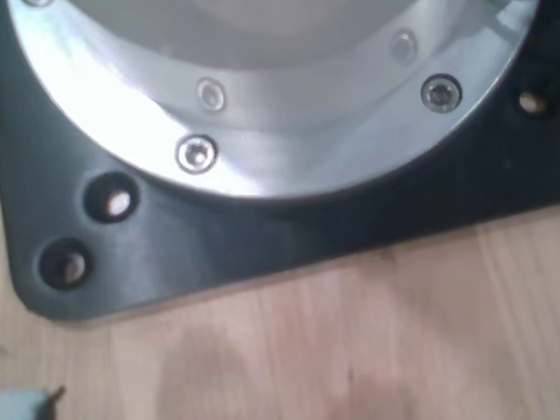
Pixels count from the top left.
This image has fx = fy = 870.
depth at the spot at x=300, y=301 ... 19.5cm
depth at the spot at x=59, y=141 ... 20.3cm
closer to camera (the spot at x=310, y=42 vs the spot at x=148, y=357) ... the spot at x=310, y=42
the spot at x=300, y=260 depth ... 19.3cm
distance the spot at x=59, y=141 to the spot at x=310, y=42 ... 7.8cm
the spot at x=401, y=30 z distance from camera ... 16.9cm
